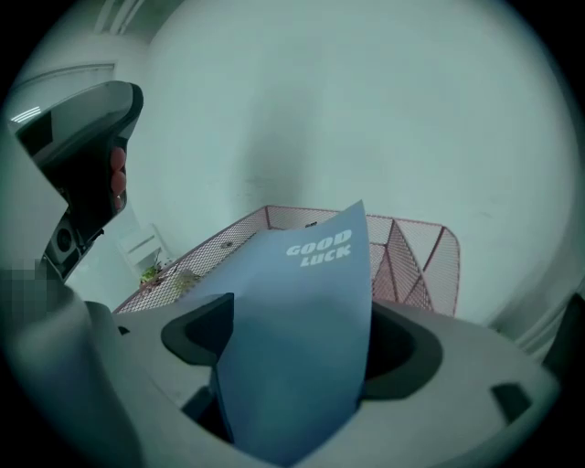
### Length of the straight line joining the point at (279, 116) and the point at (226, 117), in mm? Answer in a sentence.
The distance of the point at (279, 116) from the point at (226, 117) is about 232 mm.

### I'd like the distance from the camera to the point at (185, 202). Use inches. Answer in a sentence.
The camera sees the point at (185, 202) at a depth of 28.0 in.

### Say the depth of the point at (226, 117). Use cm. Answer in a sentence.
In this image, the depth of the point at (226, 117) is roughly 40.9 cm.

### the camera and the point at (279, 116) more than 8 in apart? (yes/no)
yes

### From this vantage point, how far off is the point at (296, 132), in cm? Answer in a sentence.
Looking through the camera, the point at (296, 132) is about 37.3 cm away.

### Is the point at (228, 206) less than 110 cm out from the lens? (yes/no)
yes

